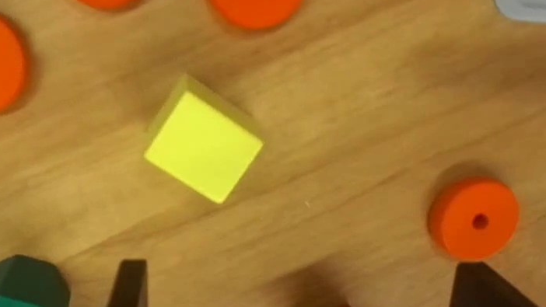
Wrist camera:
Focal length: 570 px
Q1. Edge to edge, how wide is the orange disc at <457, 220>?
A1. ~4 cm

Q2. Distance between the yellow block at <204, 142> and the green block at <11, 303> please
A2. ~9 cm

